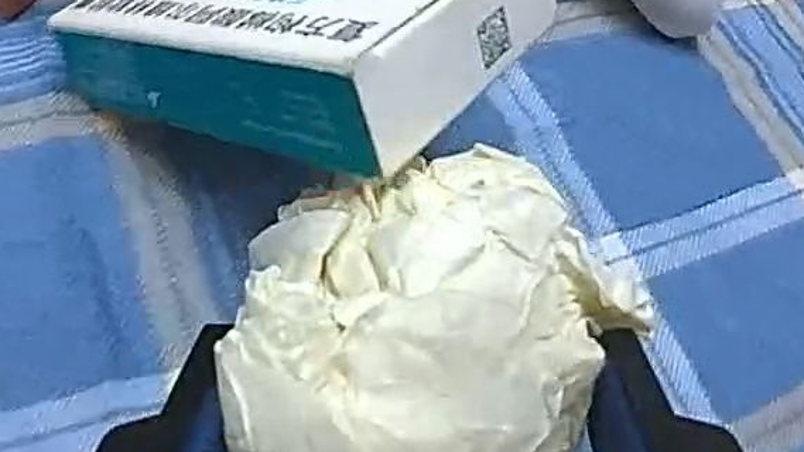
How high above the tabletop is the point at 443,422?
52 mm
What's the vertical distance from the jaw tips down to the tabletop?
25 mm
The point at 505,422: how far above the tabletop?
51 mm
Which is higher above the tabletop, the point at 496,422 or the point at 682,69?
The point at 496,422
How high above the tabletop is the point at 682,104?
0 mm
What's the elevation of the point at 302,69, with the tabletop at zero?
58 mm
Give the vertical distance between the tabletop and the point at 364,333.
52 mm
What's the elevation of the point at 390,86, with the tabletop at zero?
60 mm
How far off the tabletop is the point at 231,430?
42 mm
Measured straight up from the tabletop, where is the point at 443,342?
54 mm
